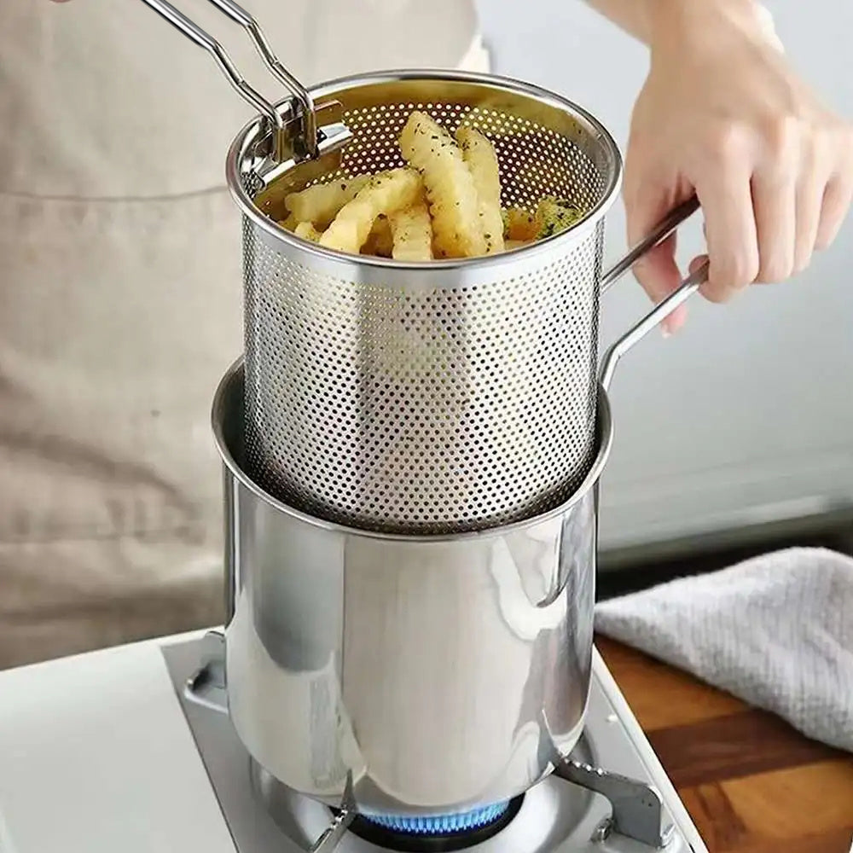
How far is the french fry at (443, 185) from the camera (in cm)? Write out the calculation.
Endpoints: (419, 111), (466, 258)
Real size ~ 4.5 cm
Size in the image = sqrt((466 - 419)**2 + (258 - 111)**2) = 154 px
Focal length ~ 2930 px
Depth = focal length * real size / size in the image = 2930 * 4.5 / 154 = 85.6 cm
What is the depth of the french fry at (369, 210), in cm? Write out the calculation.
Endpoints: (328, 248), (415, 170)
Real size ~ 3.4 cm
Size in the image = sqrt((415 - 328)**2 + (248 - 170)**2) = 117 px
Depth = focal length * real size / size in the image = 2930 * 3.4 / 117 = 85.1 cm
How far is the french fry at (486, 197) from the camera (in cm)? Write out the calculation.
Endpoints: (467, 126), (501, 252)
Real size ~ 3.9 cm
Size in the image = sqrt((501 - 467)**2 + (252 - 126)**2) = 131 px
Depth = focal length * real size / size in the image = 2930 * 3.9 / 131 = 87.2 cm
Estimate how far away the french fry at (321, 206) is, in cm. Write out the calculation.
Endpoints: (283, 201), (369, 179)
Real size ~ 2.6 cm
Size in the image = sqrt((369 - 283)**2 + (201 - 179)**2) = 89 px
Depth = focal length * real size / size in the image = 2930 * 2.6 / 89 = 85.6 cm
